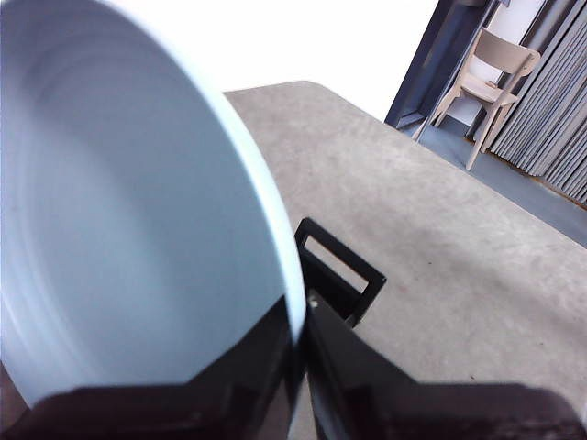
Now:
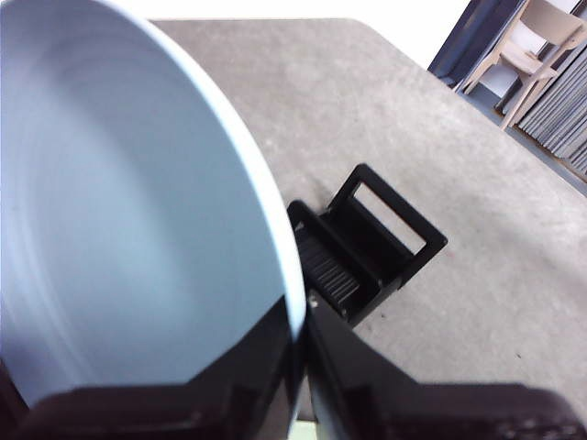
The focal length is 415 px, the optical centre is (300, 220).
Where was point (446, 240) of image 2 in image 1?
[384, 279]
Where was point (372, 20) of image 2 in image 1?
[326, 78]
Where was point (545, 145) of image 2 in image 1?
[518, 165]
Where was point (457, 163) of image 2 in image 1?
[408, 202]
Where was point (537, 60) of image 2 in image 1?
[497, 89]
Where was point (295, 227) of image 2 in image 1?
hidden
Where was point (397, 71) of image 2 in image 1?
[349, 124]
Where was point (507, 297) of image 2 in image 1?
[460, 322]
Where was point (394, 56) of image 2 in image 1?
[346, 110]
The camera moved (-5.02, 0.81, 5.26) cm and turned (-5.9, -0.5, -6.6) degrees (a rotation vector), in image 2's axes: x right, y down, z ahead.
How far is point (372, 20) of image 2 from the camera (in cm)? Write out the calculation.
Match in image 1: (326, 78)
Lens distortion: small
Without the rotation = (326, 78) rotated by (5.9, 0.5, 6.6) degrees = (350, 33)
Parallax in x = 350 - 372 = -22 px
Pixels from centre = 350 - 300 = 50 px
Depth = (focal length × move right - pixels from centre × move ahead) / parallax = (415 × (-5.02) - 50 × 5.26) / (-22) = (-2083.3 - 263) / (-22) = -2346.3 / (-22) = 106.7 cm
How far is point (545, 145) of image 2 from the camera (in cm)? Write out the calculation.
Match in image 1: (518, 165)
Lens distortion: small
Without the rotation = (518, 165) rotated by (5.9, 0.5, 6.6) degrees = (534, 147)
Parallax in x = 534 - 545 = -11 px
Pixels from centre = 534 - 300 = 234 px
Depth = (focal length × move right - pixels from centre × move ahead) / parallax = (415 × (-5.02) - 234 × 5.26) / (-11) = (-2083.3 - 1230.84) / (-11) = -3314.14 / (-11) = 301.3 cm
